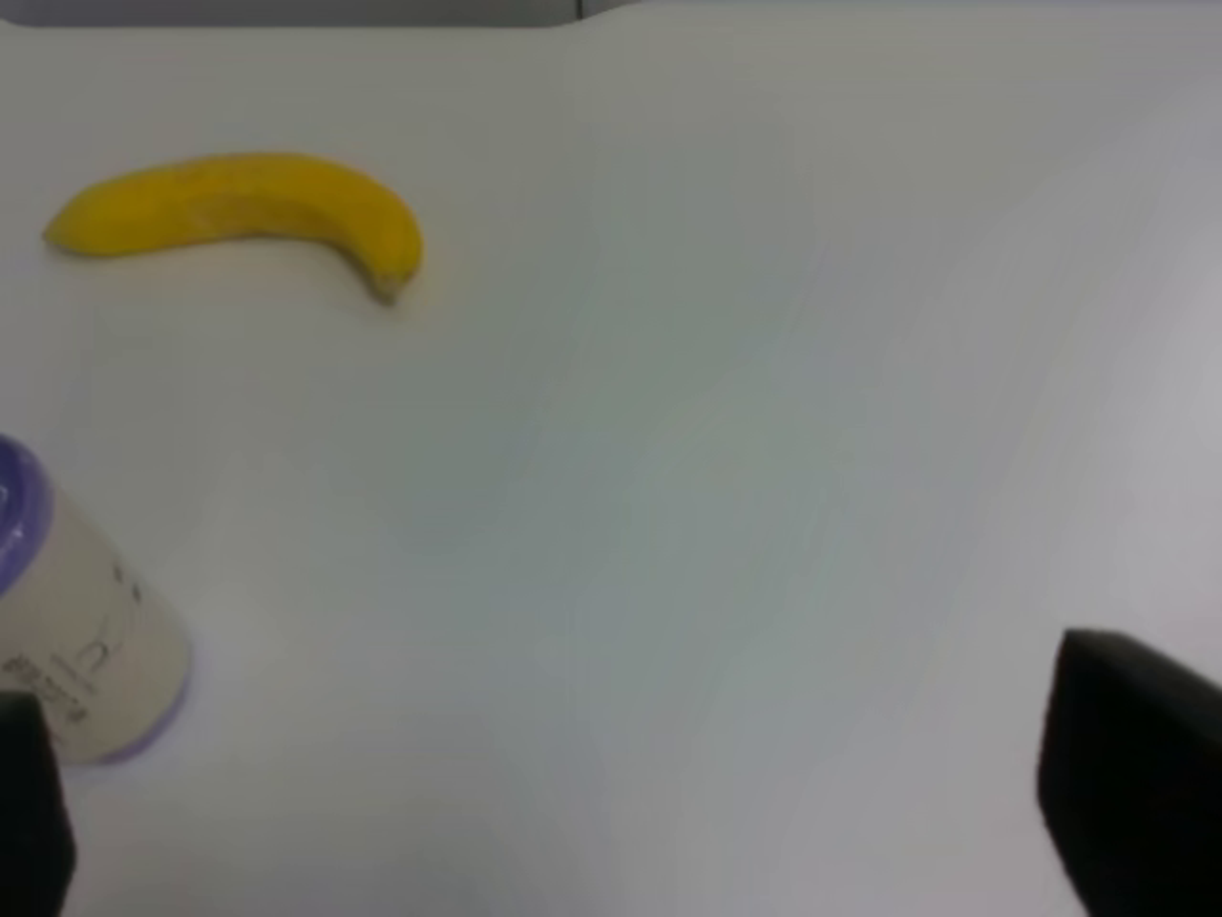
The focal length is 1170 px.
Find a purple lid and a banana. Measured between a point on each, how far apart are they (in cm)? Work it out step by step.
Purple lid: pixel (27, 495), depth ≈ 31.9 cm
Banana: pixel (210, 199), depth ≈ 51.9 cm
Gap in the image plane ≈ 12.9 cm
Depth gap = 51.9 - 31.9 = 20.0 cm
Straight-line distance = √(gap in the image plane² + depth gap²) = √(12.9² + 20.0²) = 23.8 cm
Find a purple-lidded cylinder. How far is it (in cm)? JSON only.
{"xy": [96, 644], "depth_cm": 34.7}
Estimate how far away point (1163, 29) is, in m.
0.580
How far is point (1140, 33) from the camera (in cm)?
57.9
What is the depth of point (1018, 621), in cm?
40.3
